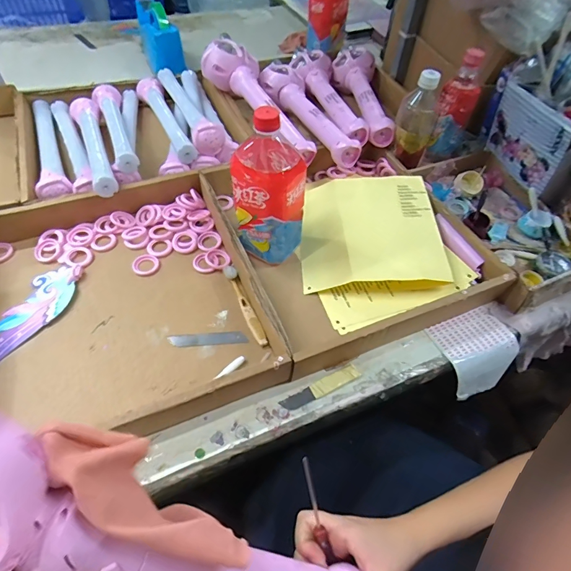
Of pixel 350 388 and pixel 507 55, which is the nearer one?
pixel 350 388

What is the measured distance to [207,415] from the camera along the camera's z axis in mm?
442

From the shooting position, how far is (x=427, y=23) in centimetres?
74.0

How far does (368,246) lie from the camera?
22.29 inches

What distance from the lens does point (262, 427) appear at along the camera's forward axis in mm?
440

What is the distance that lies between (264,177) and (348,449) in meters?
0.374

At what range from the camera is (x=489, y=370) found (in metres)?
0.514

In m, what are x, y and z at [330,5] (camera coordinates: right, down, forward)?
(0.103, -0.645, 0.877)

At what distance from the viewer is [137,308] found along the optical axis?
0.524 m

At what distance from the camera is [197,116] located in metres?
0.667

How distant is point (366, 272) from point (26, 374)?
0.442 metres

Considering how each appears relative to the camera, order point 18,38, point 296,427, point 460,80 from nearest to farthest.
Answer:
1. point 296,427
2. point 460,80
3. point 18,38

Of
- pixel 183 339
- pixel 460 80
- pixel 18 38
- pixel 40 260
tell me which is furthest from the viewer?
pixel 18 38

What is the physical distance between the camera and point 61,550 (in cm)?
21.5

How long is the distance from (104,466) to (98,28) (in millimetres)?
1190

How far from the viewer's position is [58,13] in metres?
1.020

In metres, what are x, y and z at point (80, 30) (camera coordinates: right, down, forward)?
(-0.545, -0.680, 1.014)

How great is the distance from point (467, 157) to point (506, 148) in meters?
0.065

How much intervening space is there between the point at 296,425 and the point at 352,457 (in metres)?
0.124

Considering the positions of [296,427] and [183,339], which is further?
[183,339]

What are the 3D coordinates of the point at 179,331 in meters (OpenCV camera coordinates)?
(-0.143, 0.062, 0.513)

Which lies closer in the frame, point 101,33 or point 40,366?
point 40,366

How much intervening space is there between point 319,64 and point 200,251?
21.09 inches
